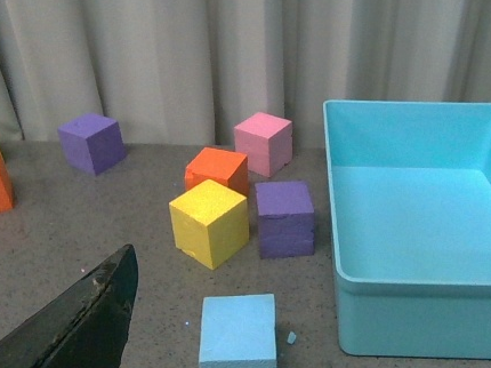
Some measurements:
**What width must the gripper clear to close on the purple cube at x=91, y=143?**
0.082 m

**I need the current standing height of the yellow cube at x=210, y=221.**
0.065 m

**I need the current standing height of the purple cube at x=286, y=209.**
0.063 m

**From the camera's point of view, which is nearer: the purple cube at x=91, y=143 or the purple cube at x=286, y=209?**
the purple cube at x=286, y=209

